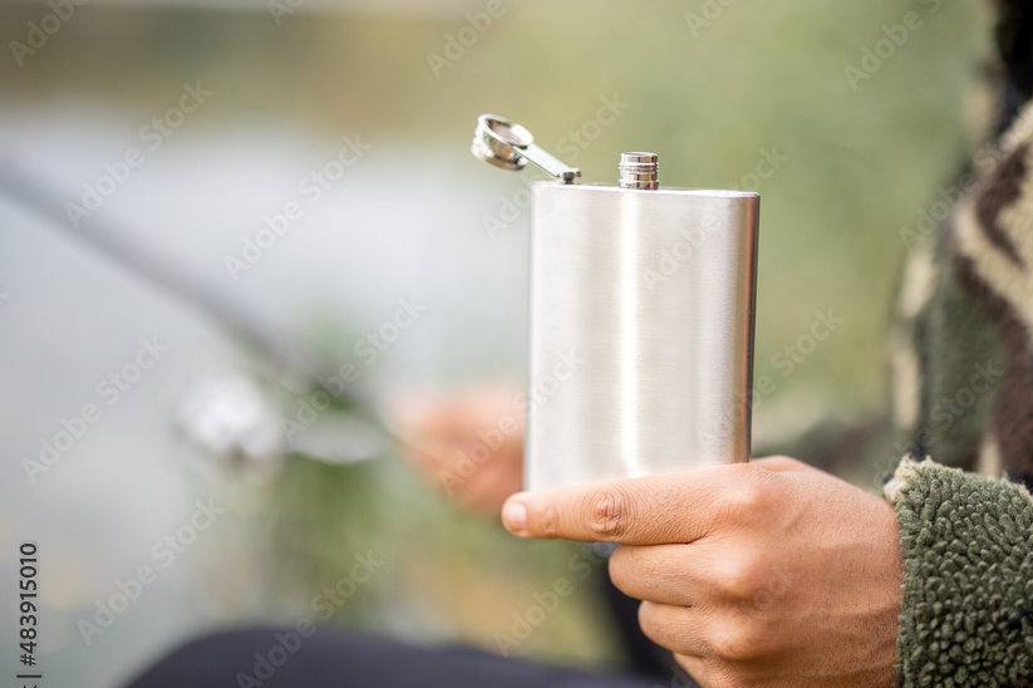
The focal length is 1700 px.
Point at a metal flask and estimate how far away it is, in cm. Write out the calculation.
Location: (631, 318)
Edge pixels: (621, 157), (657, 471)
Span in pixels = √((657 - 621)² + (471 - 157)²) = 316 px
True span ≈ 12.8 cm
Distance = focal length × true span / span in pixels = 1700 × 12.8 / 316 = 68.9 cm
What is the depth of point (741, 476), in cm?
68.4
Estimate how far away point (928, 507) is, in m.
0.691
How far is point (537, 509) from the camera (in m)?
0.706
